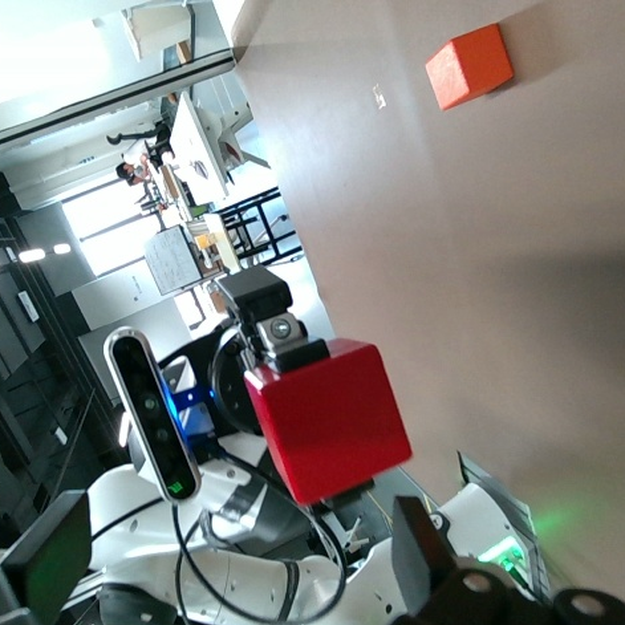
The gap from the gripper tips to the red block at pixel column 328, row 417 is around 9 cm.
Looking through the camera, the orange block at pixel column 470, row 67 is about 45 cm away.
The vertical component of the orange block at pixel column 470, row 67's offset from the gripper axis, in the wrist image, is 25 cm up.
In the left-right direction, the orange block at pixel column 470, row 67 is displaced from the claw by 18 cm right.
